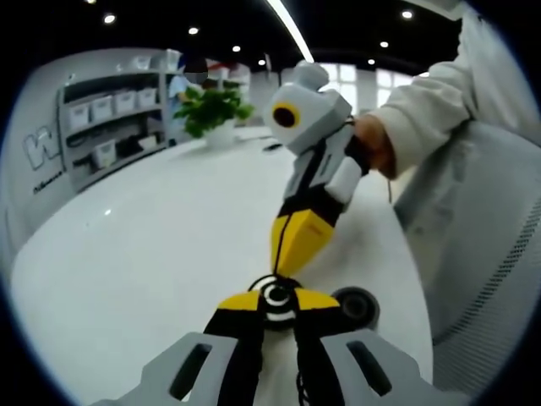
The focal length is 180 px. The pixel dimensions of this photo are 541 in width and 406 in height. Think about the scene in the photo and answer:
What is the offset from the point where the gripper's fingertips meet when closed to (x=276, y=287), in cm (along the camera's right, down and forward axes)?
(-0.2, 0.0, 0.9)

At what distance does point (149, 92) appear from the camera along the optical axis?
1.42 metres

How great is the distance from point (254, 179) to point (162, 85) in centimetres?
232.9

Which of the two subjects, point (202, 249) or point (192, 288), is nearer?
point (192, 288)

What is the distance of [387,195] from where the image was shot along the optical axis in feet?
0.95

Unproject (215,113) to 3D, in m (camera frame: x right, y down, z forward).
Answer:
(-0.244, -0.387, 0.640)

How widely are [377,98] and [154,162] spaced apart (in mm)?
5263

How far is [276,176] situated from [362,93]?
5.09 metres

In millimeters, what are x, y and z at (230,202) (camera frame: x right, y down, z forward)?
(-72, -9, 289)

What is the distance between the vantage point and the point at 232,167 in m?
0.47

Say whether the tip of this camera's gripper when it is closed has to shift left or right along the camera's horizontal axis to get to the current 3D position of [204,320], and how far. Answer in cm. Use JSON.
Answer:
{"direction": "left", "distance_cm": 6.0}

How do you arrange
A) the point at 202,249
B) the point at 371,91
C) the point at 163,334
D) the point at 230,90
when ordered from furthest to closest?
1. the point at 371,91
2. the point at 230,90
3. the point at 202,249
4. the point at 163,334

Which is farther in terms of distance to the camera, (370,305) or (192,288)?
(192,288)

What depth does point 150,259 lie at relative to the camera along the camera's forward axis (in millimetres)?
175

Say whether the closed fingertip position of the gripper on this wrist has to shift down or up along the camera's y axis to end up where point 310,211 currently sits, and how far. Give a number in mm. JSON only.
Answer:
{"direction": "up", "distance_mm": 56}

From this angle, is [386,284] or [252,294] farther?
[386,284]

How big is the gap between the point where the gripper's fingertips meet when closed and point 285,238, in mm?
38

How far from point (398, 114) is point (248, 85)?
4.80 m

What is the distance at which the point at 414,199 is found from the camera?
0.733 ft

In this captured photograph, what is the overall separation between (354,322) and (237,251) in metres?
0.14

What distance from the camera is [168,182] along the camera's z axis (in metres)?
0.42

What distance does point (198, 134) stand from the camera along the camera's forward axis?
2.239ft

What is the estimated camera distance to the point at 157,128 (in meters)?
2.15

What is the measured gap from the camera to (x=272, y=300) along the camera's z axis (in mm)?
115

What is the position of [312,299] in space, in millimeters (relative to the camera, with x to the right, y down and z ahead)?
(22, 54, 94)

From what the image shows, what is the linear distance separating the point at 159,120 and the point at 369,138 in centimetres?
302.5

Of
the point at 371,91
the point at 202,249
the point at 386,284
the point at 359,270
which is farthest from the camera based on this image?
the point at 371,91
